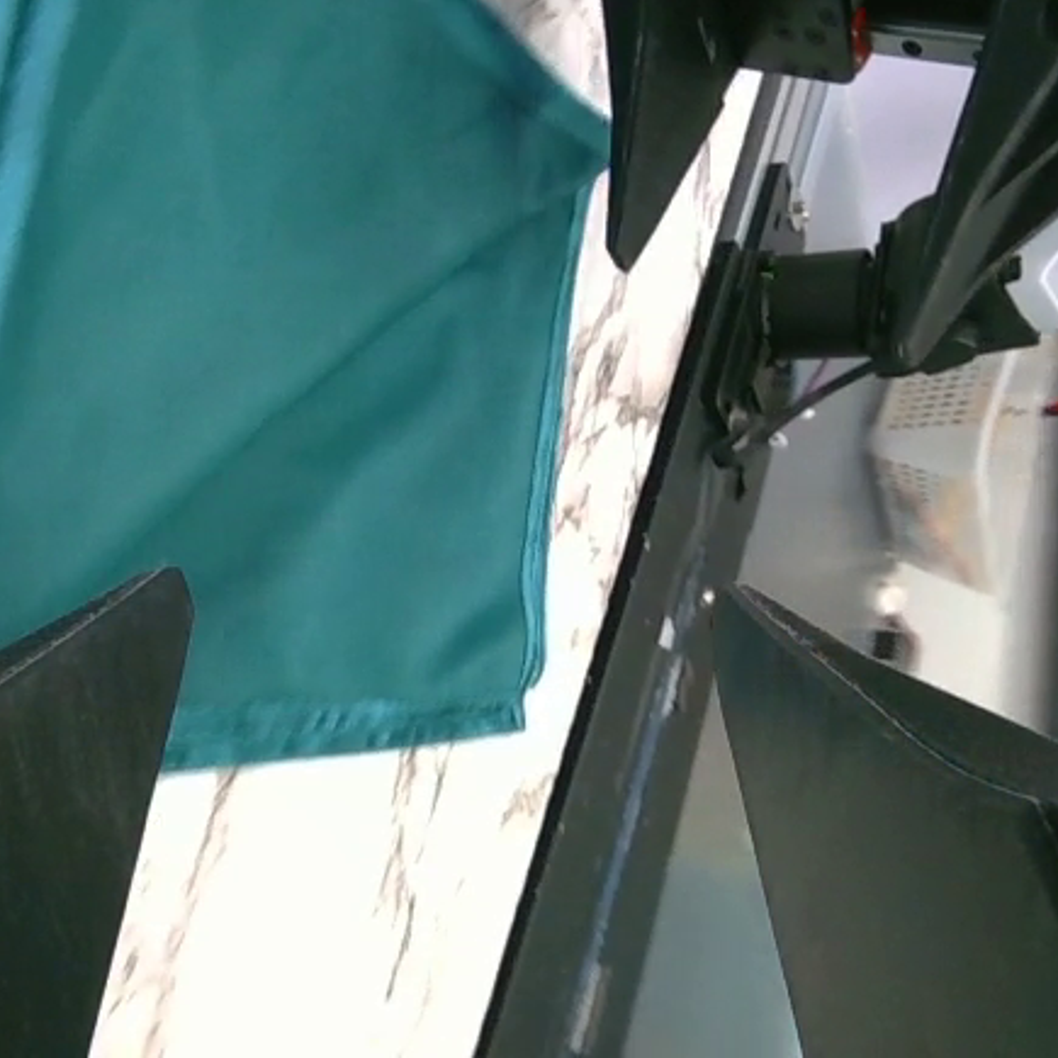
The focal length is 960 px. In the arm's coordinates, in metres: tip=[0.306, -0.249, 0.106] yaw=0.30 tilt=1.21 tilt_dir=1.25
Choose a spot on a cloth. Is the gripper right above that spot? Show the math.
Cloth: pixel (229, 280)
Going straight down, the gripper lands at: (89, 575)
Gap right in the picture ~ 0.038 m
Gap up in the picture ~ 0.068 m
Picture right, in the arm's axes = (cos(yaw), sin(yaw)) = (cos(0.30), sin(0.30)) = (0.955, 0.296)
Picture up, in the arm's axes = (-sin(yaw), cos(yaw)) = (-0.296, 0.955)
Move = gap right * picture right + gap up * picture up = 0.038 * (0.955, 0.296) + 0.068 * (-0.296, 0.955) = (0.016, 0.076) m
Goal = tip + move = (0.306, -0.249) + (0.016, 0.076) = (0.322, -0.173) m
Length of the move = sqrt(0.016**2 + 0.076**2) = 0.078 m
Lined up (within 0.02 m)? 0.078 >= 0.02, so no
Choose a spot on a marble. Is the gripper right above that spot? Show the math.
Marble: pixel (322, 910)
Going straight down, the gripper lands at: (89, 575)
Gap right in the picture ~ 0.077 m
Gap up in the picture ~ -0.101 m
Picture right, in the arm's axes = (cos(yaw), sin(yaw)) = (cos(0.30), sin(0.30)) = (0.955, 0.296)
Picture up, in the arm's axes = (-sin(yaw), cos(yaw)) = (-0.296, 0.955)
Move = gap right * picture right + gap up * picture up = 0.077 * (0.955, 0.296) + (-0.101) * (-0.296, 0.955) = (0.103, -0.074) m
Goal = tip + move = (0.306, -0.249) + (0.103, -0.074) = (0.409, -0.323) m
Length of the move = sqrt(0.103**2 + (-0.074)**2) = 0.127 m
Lined up (within 0.02 m)? 0.127 >= 0.02, so no
